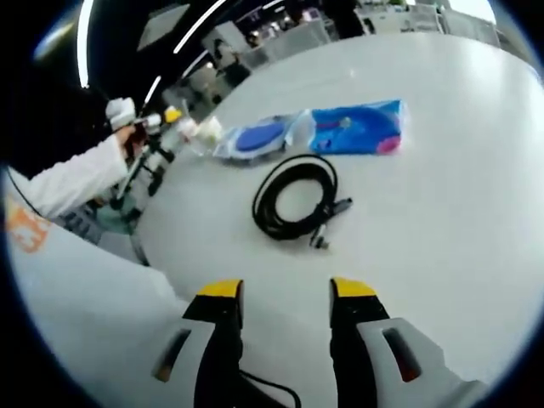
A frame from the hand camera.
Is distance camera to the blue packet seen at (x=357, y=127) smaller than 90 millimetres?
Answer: Nope.
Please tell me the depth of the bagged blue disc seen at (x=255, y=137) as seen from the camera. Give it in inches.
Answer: 13.1 inches.
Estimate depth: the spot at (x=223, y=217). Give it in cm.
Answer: 27.1 centimetres.
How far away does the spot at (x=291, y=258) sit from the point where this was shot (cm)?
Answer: 17.7 centimetres.
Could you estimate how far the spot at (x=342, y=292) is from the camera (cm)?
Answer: 8.2 centimetres.
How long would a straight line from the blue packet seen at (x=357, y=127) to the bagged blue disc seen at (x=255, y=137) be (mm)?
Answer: 194 millimetres.
